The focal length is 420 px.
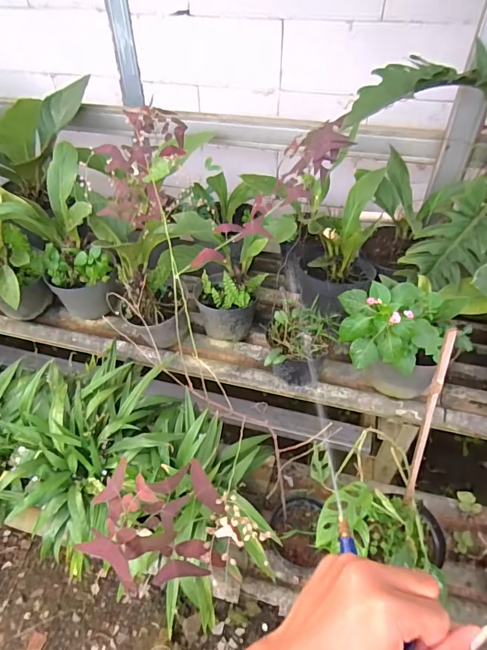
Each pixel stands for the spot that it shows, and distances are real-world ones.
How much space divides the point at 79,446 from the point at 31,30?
159.0 centimetres

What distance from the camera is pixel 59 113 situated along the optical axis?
126.8 centimetres

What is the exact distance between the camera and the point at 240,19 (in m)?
1.389

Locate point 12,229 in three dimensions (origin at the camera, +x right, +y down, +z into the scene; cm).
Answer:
(-59.1, -24.3, 107.7)

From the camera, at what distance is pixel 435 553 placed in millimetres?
890

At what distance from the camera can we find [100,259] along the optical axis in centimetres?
101.6

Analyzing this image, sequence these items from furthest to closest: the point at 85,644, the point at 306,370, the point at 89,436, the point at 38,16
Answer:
the point at 38,16 → the point at 85,644 → the point at 306,370 → the point at 89,436

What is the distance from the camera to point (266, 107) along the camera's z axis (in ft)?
5.013

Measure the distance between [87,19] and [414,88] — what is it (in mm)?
1324

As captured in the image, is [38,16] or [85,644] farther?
[38,16]

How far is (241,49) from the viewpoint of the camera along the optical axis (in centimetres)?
144.5

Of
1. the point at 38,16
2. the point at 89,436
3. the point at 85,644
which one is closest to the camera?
the point at 89,436

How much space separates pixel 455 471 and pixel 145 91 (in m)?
1.846

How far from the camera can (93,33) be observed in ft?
4.993

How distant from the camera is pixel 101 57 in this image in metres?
1.549

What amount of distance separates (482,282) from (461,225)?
18.8 cm

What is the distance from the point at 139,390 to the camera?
897 mm

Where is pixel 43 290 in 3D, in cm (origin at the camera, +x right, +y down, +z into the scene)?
(-53.7, -9.3, 113.7)

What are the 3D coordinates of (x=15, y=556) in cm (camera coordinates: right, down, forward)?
(-78.9, 79.9, 145.7)

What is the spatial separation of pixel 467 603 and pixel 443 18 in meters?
1.530

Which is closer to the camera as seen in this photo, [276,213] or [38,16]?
[276,213]

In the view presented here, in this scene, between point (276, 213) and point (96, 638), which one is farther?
point (96, 638)

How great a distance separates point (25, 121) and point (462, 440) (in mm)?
1766
